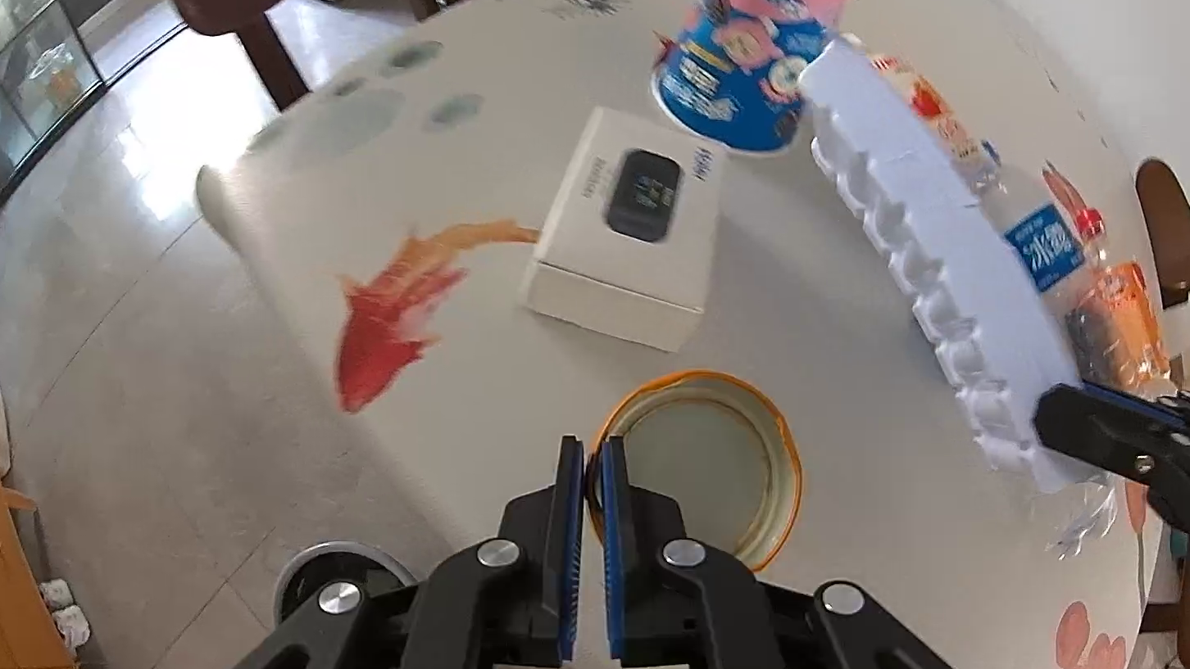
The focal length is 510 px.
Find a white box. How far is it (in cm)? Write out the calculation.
Pixel: (632, 228)
Endpoints: (554, 202), (711, 254)
Apparent span = sqrt((711 - 554)^2 + (254 - 202)^2) = 165 px
True span ≈ 6.4 cm
Depth = focal length * true span / apparent span = 510 * 6.4 / 165 = 19.8 cm
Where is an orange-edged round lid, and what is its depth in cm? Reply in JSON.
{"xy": [708, 462], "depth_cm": 14.0}
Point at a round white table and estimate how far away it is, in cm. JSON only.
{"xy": [279, 285], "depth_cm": 20.1}
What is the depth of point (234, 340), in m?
0.86
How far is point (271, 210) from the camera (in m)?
0.21
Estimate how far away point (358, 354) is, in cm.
19.3
